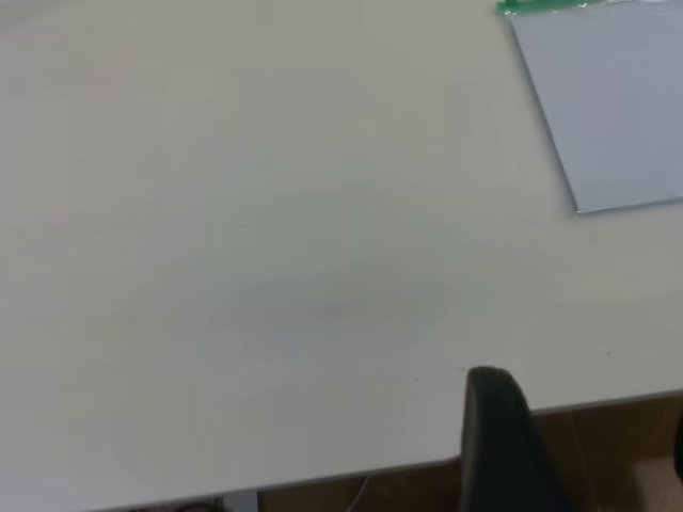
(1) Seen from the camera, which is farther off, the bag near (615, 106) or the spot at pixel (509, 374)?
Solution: The bag near (615, 106).
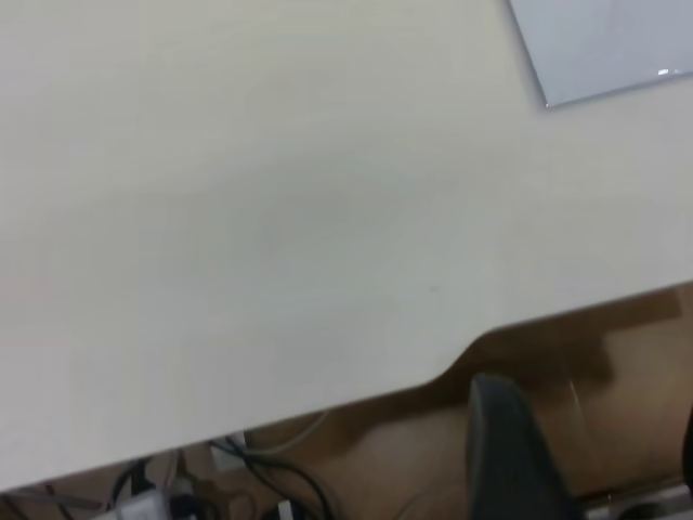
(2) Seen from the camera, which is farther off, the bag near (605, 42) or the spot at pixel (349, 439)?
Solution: The spot at pixel (349, 439).
